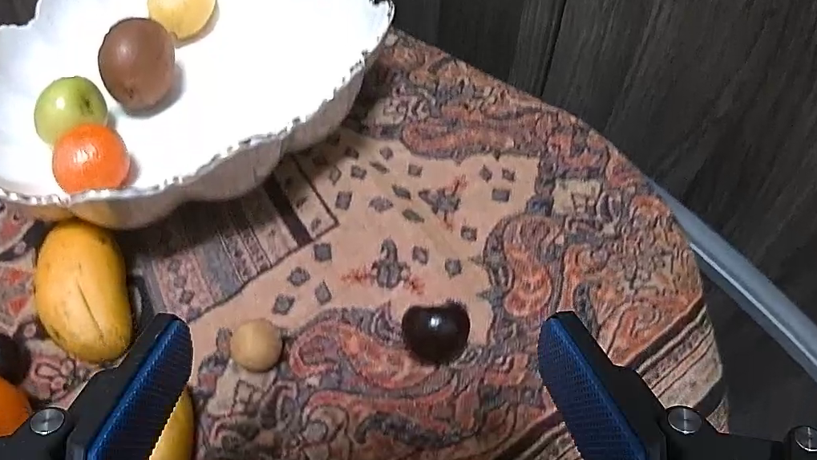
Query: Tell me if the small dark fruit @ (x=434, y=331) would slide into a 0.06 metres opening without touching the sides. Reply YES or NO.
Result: YES
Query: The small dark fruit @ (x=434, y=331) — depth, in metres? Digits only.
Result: 0.191
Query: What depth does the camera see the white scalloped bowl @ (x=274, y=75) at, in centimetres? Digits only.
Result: 32.3
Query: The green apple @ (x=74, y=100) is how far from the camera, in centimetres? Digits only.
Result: 25.5
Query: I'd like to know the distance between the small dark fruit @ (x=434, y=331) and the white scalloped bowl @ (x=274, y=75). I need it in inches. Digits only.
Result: 8.1
